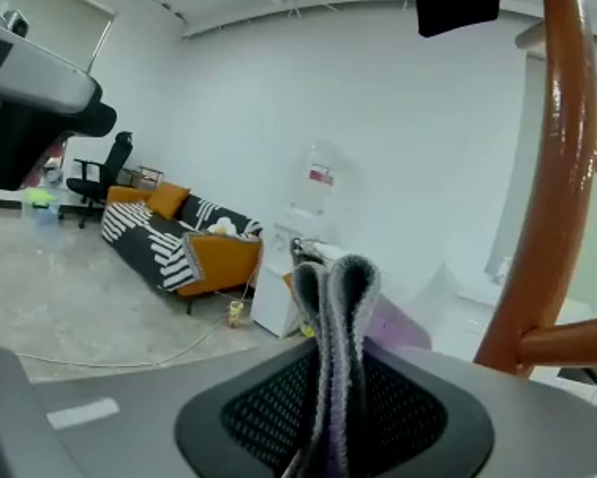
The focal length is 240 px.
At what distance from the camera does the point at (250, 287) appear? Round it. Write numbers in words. six feet
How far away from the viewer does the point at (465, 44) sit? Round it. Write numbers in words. four feet
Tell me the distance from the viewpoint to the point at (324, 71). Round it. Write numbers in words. five feet
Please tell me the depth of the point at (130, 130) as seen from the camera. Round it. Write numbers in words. nine feet
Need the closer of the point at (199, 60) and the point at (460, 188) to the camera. the point at (460, 188)
